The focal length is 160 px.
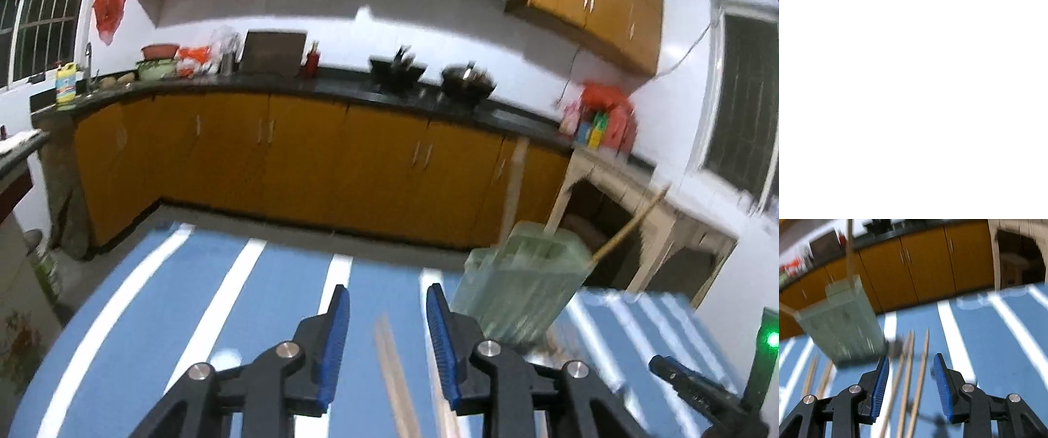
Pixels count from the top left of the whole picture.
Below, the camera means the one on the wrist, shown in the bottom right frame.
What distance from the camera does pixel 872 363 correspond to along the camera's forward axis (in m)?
0.30

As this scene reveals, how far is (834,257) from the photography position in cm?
121.8

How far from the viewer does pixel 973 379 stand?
8.76 inches

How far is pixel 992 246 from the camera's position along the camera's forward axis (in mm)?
1121

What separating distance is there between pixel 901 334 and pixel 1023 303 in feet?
1.00

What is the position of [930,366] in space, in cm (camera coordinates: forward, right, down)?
(26.5, 2.9, 6.5)

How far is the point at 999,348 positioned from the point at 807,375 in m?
0.42

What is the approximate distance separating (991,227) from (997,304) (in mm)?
1100

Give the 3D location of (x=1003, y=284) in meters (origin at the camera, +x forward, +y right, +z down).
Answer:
(1.194, 0.794, -0.376)

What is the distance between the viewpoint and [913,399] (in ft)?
0.73

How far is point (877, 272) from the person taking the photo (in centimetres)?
134.3

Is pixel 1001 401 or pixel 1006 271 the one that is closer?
pixel 1001 401

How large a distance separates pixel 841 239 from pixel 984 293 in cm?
175.5

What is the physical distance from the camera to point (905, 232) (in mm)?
1122

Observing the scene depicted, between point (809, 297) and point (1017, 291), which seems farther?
point (809, 297)

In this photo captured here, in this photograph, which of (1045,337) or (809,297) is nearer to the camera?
(1045,337)

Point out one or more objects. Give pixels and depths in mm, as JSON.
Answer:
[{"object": "striped desk", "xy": [1026, 345], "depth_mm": 232}, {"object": "green holder", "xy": [843, 323], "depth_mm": 238}]

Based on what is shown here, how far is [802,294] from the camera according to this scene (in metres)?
1.42
